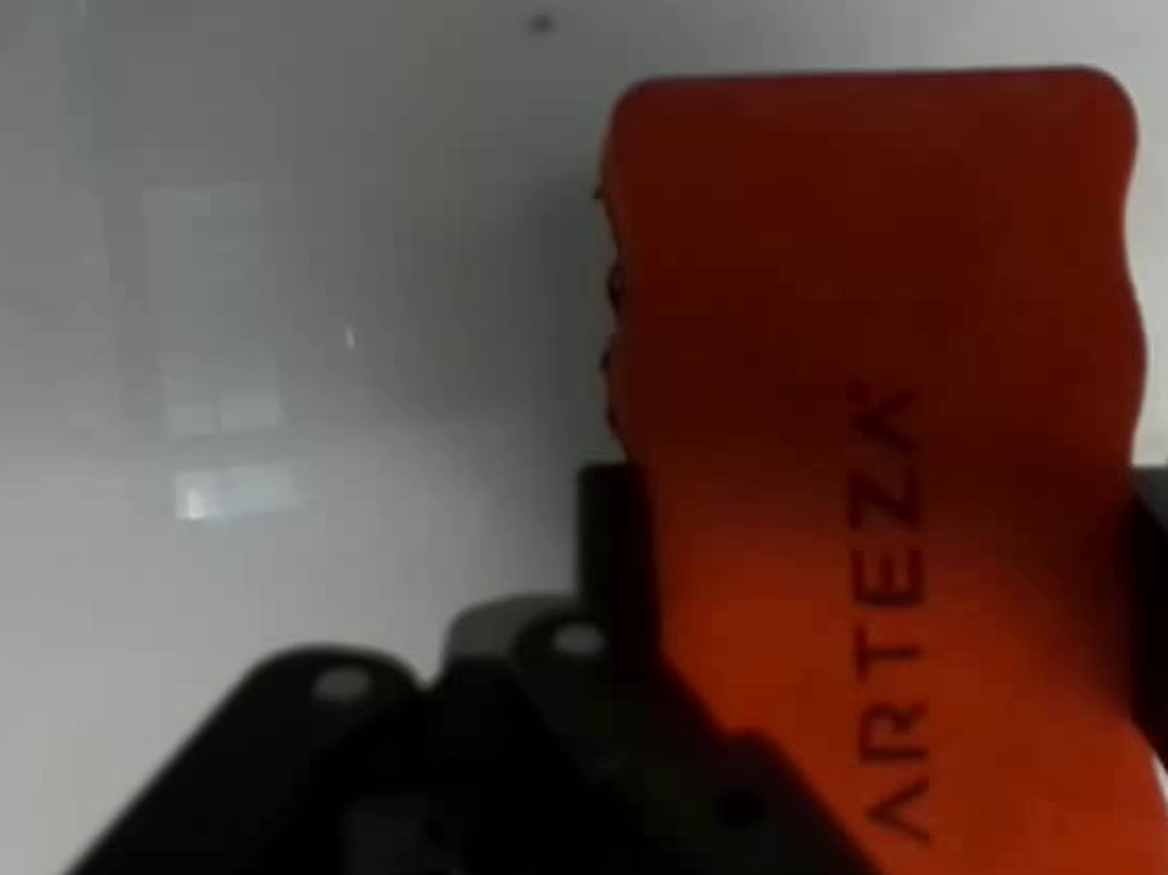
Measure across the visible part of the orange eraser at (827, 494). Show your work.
Real span ≈ 4.8 cm
Opposite edges: (646, 503), (1124, 480)
Span in the image = √((1124 - 646)² + (503 - 480)²) = 479 px
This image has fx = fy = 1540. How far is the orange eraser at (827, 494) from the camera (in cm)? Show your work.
Distance = focal length × real span / span in the image = 1540 × 4.8 / 479 = 15.4 cm
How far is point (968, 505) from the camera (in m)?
0.152
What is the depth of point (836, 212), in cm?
15.3
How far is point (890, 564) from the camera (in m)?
0.151
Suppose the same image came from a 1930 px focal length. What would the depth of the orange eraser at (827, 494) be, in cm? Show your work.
Distance = focal length × real span / span in the image = 1930 × 4.8 / 479 = 19.3 cm
